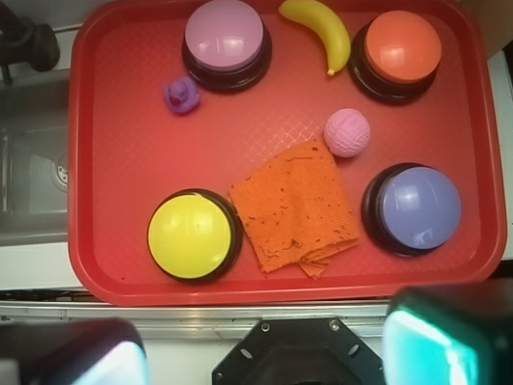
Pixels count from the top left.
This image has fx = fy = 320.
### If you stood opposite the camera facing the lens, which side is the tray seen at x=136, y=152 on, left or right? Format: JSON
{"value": "right"}

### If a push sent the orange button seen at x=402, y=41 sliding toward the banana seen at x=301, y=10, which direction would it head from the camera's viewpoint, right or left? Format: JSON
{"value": "left"}

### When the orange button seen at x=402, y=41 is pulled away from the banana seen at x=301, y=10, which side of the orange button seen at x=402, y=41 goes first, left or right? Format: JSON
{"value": "right"}

